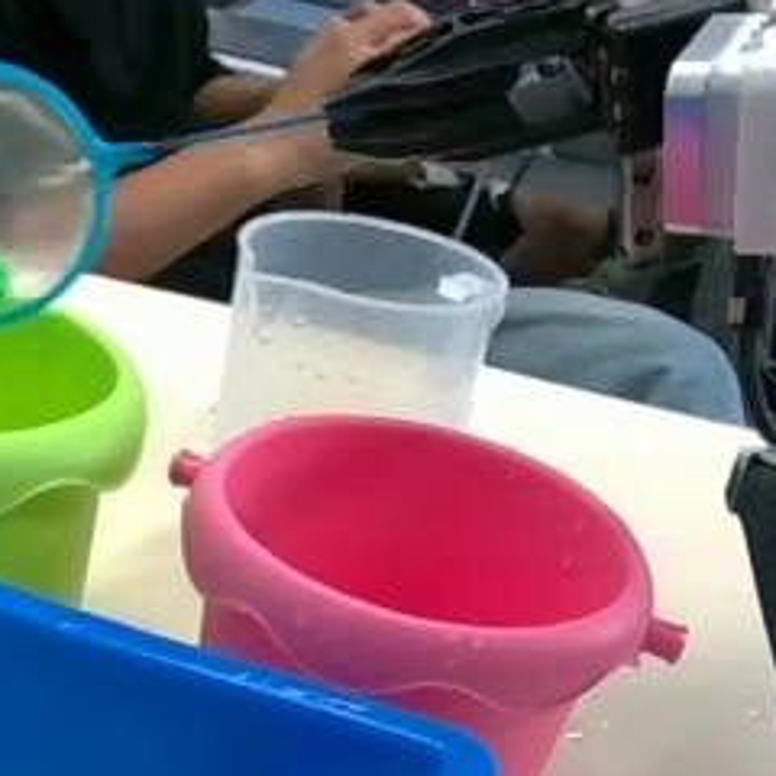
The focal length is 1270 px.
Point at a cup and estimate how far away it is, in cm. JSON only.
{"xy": [409, 564], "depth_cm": 34.3}
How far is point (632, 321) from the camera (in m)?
0.849
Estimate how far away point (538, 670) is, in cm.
26.5
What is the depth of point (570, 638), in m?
0.266
